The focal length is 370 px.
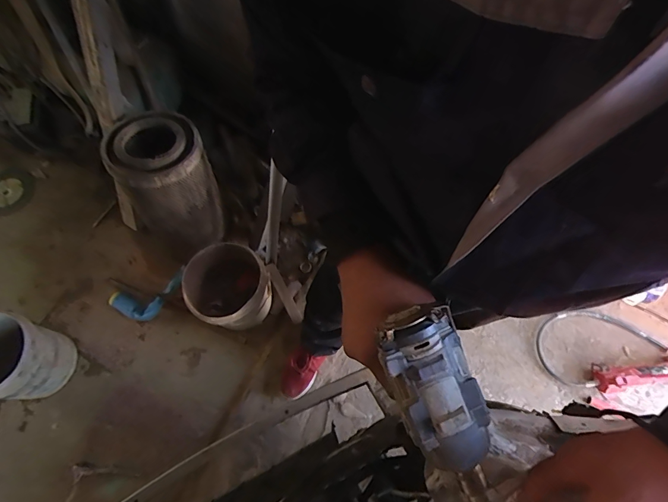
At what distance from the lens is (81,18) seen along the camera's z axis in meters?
1.000

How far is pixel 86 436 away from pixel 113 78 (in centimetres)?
118.9

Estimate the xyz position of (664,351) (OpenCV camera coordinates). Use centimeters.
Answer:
(116.1, 35.2, 130.7)

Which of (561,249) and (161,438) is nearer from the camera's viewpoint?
(561,249)

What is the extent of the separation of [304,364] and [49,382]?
35.02 inches

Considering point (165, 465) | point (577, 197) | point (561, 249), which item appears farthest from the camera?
point (165, 465)

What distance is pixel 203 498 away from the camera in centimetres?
115.8

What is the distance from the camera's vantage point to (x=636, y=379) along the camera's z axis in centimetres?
116.6

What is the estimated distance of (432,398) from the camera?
0.270 metres

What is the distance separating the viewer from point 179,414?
1.260m

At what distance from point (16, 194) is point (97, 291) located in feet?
2.414

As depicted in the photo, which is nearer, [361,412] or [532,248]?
[532,248]

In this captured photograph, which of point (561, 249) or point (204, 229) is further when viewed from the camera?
point (204, 229)

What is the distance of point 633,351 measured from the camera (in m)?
1.312

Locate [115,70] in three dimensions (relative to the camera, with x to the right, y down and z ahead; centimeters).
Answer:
(-65.4, -54.0, 111.3)

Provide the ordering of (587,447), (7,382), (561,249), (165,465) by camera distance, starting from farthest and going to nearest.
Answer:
(165,465)
(7,382)
(587,447)
(561,249)

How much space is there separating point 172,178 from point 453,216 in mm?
1014

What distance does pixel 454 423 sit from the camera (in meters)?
0.264

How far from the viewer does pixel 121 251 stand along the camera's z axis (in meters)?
1.594

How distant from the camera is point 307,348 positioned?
45.25 inches

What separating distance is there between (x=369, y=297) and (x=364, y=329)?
29 millimetres

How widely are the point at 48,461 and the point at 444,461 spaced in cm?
151.6

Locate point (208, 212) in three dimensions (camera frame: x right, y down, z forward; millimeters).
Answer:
(-452, -140, 1336)
